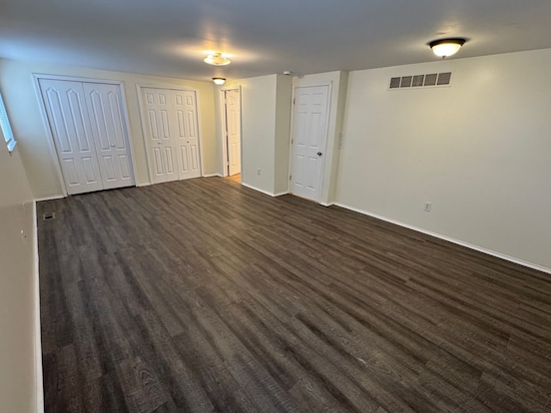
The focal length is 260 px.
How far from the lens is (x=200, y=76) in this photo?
503 centimetres

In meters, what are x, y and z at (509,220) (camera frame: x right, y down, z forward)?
(2.77, 0.17, 3.06)

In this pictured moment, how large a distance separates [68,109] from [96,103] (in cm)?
46

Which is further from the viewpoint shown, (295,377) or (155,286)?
(155,286)

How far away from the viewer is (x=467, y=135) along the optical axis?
10.4 ft

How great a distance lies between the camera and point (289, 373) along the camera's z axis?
170 centimetres

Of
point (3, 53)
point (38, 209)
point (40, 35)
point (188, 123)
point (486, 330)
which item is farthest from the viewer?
point (188, 123)

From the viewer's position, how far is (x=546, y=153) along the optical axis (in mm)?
2723

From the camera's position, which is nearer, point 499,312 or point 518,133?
point 499,312

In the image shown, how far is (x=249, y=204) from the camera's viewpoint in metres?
4.80

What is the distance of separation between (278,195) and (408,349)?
3.76 metres

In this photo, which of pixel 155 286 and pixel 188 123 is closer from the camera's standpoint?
pixel 155 286

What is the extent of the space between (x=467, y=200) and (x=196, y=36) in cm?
369

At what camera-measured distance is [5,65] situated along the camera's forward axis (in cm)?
387

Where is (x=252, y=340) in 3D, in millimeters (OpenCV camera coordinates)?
(-179, 1010, 1934)

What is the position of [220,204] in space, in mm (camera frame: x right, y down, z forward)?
(-1037, -51, 4741)

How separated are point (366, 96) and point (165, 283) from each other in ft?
12.6

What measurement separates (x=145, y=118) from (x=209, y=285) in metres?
4.39

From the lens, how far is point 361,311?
2260 mm

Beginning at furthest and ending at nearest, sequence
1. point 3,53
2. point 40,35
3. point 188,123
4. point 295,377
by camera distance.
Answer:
point 188,123
point 3,53
point 40,35
point 295,377

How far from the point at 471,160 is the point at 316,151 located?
2319 millimetres

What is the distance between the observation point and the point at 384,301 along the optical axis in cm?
239

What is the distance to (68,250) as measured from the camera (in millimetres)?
3005
